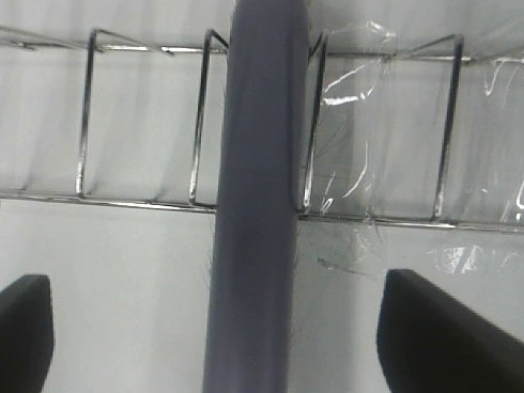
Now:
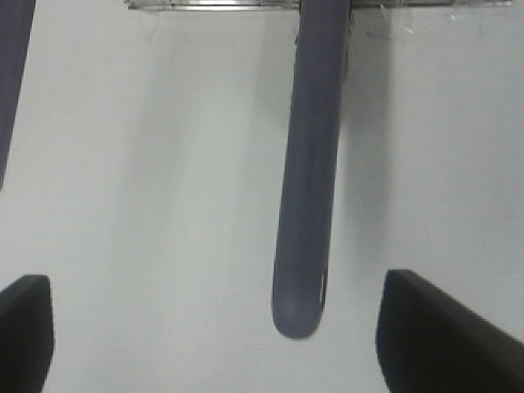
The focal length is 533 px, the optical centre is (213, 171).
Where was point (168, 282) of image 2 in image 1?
out of view
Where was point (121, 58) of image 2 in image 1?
out of view
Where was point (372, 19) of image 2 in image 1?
[326, 240]
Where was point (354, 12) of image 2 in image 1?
[299, 226]
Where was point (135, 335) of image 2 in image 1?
out of view
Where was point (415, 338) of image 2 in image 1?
on the gripper
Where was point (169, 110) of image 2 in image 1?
hidden
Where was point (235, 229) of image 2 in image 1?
out of view
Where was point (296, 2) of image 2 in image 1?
[211, 203]
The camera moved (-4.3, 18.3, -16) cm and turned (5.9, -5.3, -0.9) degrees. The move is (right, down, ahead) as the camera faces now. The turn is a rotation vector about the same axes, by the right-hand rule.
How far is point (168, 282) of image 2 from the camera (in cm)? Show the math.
In image 1: out of view, so can't triangulate
Depth: about 43.4 cm
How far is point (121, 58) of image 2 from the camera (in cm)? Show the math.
In image 1: out of view, so can't triangulate
Depth: about 46.6 cm
